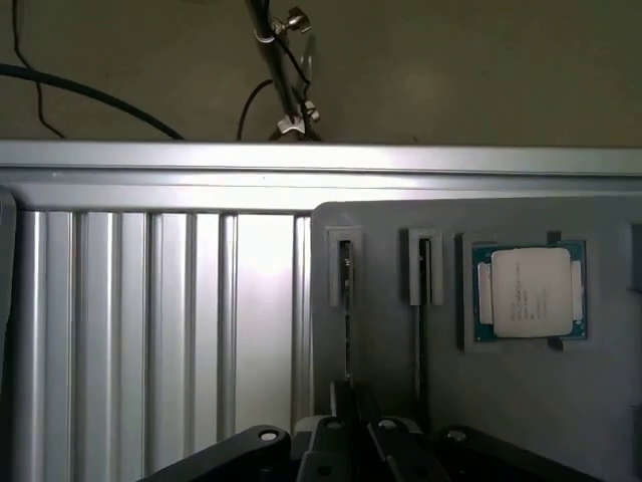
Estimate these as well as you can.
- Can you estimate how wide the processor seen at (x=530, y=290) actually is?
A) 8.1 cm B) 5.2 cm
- B) 5.2 cm
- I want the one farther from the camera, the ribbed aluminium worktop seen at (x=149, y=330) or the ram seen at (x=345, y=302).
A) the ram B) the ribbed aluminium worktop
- B) the ribbed aluminium worktop
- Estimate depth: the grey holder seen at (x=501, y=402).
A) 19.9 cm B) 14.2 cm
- A) 19.9 cm
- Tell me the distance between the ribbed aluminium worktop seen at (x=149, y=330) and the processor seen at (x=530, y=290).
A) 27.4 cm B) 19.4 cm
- B) 19.4 cm
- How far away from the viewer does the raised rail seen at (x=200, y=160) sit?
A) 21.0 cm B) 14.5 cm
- A) 21.0 cm
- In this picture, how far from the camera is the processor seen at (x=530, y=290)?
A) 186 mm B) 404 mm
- A) 186 mm
